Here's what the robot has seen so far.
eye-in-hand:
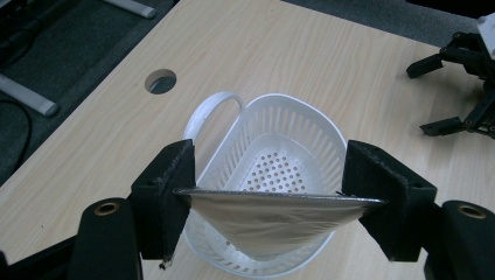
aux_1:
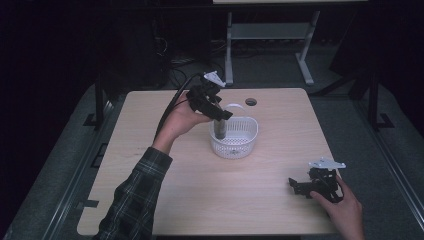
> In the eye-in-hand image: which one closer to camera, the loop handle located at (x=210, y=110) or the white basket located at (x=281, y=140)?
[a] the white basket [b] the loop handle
b
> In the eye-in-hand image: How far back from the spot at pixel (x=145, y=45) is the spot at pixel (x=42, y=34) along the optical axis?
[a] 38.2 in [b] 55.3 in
a
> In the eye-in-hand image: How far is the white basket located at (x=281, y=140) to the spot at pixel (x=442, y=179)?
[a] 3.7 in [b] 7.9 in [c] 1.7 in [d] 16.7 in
b
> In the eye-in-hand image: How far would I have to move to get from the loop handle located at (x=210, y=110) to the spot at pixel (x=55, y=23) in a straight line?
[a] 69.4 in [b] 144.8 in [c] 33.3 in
a
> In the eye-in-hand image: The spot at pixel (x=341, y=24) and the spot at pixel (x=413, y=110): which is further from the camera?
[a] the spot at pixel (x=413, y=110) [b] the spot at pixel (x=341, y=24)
b
